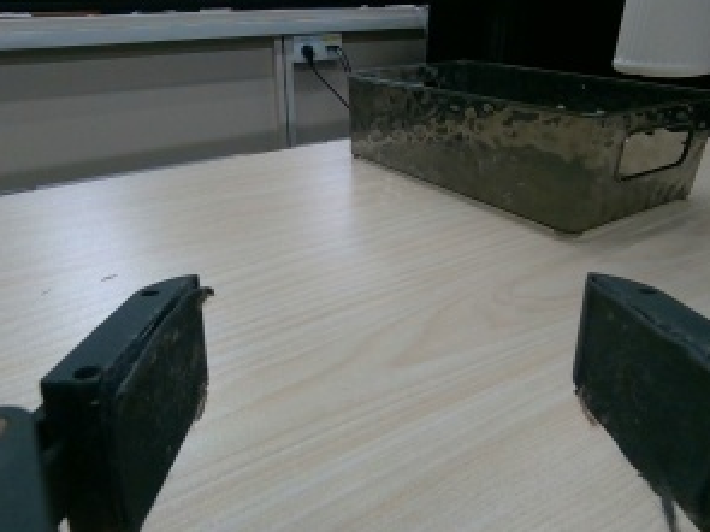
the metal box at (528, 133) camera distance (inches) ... 14
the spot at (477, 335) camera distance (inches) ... 10
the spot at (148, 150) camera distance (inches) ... 61
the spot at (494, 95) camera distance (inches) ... 20
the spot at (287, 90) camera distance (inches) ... 67
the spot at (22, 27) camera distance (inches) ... 51
